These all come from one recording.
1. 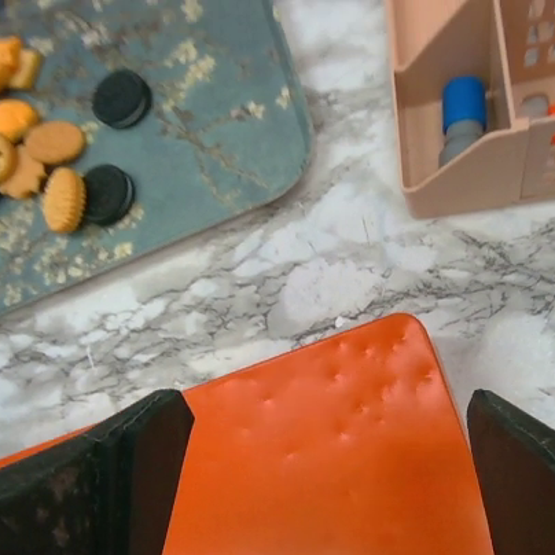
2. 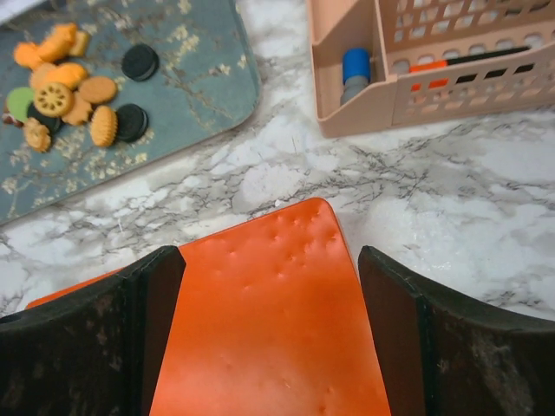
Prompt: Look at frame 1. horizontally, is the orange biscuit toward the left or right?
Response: Left.

